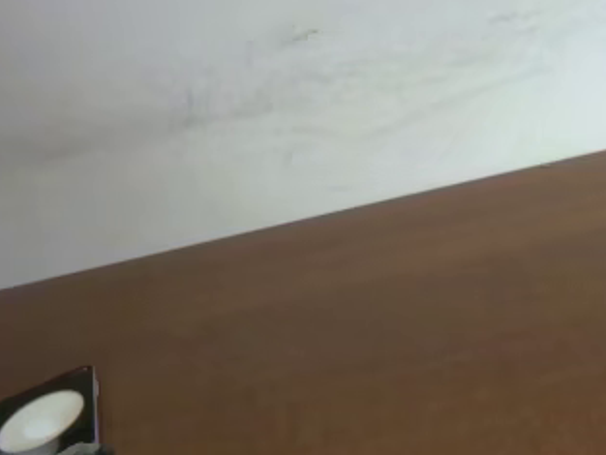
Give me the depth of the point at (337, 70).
About 58.8 cm.
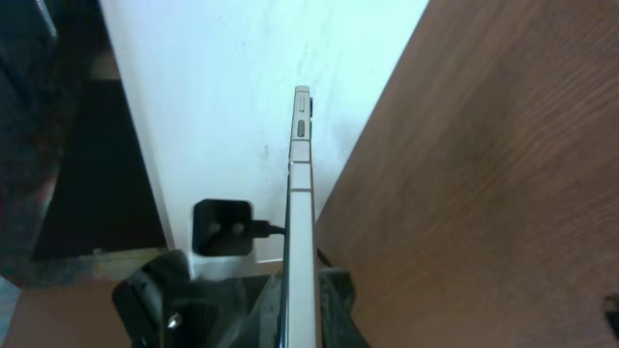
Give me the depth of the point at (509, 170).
About 30.1 cm.
